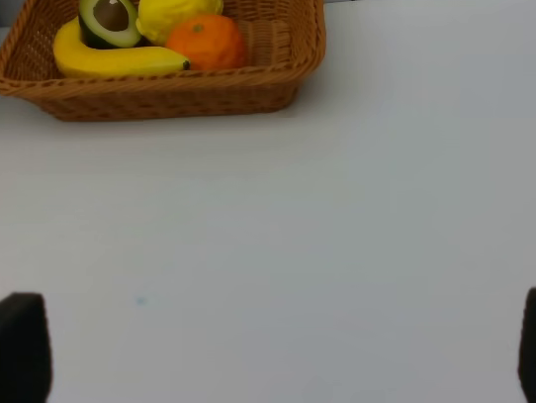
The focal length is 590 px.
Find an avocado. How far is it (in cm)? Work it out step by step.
Location: (108, 14)
Opposite edges: (79, 20), (136, 9)
Apparent size = sqrt((136 - 79)^2 + (20 - 9)^2) = 58 px
Physical size ≈ 5.6 cm
Depth = focal length * physical size / apparent size = 590 * 5.6 / 58 = 57.0 cm
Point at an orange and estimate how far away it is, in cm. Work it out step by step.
Location: (209, 39)
Opposite edges: (167, 42), (243, 42)
Apparent size = 243 - 167 = 76 px
Physical size ≈ 6.9 cm
Depth = focal length * physical size / apparent size = 590 * 6.9 / 76 = 53.6 cm
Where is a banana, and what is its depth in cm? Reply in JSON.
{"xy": [77, 60], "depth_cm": 55.3}
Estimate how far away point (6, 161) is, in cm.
55.7
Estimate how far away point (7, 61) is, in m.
0.539
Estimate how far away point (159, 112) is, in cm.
55.8
